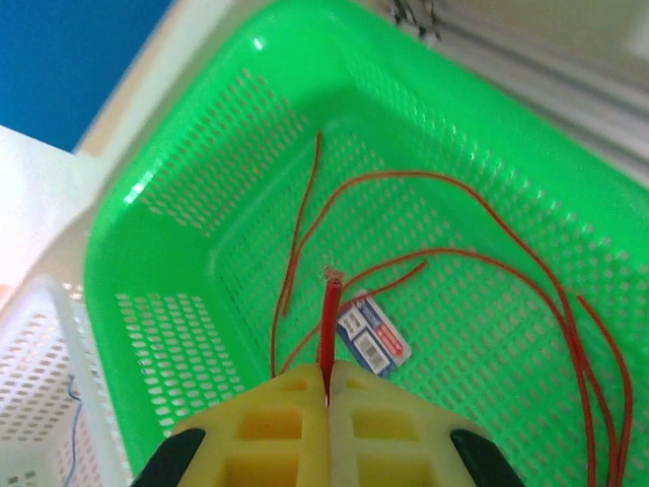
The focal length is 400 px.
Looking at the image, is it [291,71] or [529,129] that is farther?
[291,71]

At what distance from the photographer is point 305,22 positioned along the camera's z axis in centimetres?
23.9

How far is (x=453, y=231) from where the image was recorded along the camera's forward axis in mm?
249

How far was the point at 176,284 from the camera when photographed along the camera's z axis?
1.073 feet

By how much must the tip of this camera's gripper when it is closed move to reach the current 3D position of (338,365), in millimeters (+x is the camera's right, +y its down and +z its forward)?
(2, -6, -5)

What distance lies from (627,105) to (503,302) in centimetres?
15.4

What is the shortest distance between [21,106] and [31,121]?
1.1 cm

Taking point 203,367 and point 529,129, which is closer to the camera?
point 529,129

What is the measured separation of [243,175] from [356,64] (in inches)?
5.18

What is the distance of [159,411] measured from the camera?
9.54 inches

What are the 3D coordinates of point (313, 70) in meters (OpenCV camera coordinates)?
(-0.006, -0.120, 0.276)

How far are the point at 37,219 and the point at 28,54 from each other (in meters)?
0.123

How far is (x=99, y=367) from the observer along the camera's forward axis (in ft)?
0.838

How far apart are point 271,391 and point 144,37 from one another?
0.277 m

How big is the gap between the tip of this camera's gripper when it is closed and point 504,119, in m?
0.127

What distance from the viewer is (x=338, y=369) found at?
86 mm

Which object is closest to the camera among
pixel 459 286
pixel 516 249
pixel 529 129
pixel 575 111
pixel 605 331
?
pixel 529 129

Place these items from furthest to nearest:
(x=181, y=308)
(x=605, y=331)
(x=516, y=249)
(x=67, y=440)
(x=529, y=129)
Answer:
(x=67, y=440) > (x=181, y=308) > (x=516, y=249) > (x=605, y=331) > (x=529, y=129)

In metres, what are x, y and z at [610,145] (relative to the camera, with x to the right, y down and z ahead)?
(0.185, -0.063, 0.252)

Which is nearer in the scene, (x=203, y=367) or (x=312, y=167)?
(x=203, y=367)

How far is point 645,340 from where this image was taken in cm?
17.7

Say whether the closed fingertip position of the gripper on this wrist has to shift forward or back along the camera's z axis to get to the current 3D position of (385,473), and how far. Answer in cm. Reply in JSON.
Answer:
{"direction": "back", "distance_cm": 3.5}

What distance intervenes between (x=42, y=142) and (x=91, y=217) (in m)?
0.074

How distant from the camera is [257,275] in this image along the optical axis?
0.325 metres

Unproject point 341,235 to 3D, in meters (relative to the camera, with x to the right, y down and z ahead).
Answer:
(0.014, -0.006, 0.292)

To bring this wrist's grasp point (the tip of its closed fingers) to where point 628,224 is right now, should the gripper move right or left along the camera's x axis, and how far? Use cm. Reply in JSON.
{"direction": "right", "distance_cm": 10.1}

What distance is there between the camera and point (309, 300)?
0.294m
